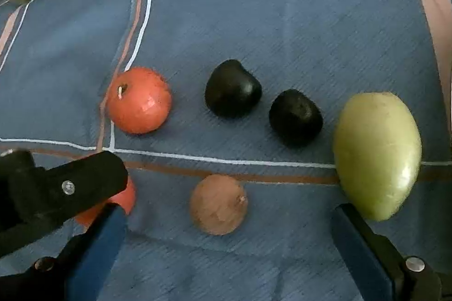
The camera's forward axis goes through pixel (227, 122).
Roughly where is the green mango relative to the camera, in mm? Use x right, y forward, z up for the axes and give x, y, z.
55, 92, -9
